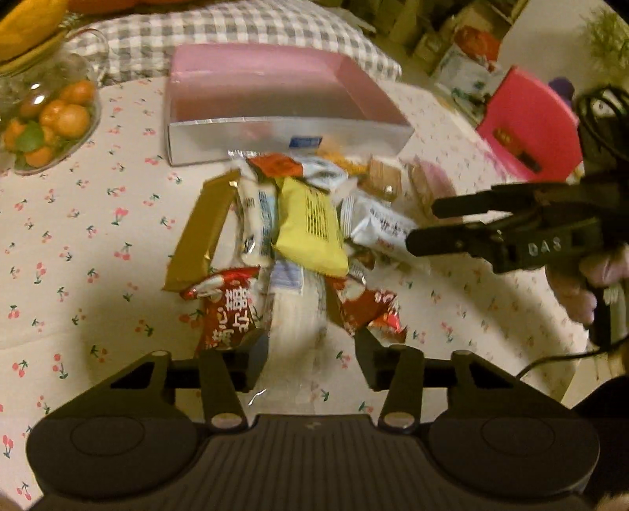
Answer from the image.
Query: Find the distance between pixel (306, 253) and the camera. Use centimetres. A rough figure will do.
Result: 18
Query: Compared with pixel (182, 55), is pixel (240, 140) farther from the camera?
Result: No.
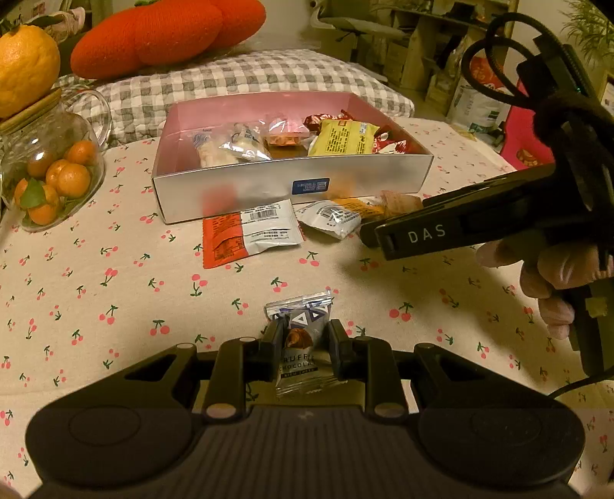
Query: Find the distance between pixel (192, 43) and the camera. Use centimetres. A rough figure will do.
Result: 29
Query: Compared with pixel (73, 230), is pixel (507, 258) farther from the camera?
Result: No.
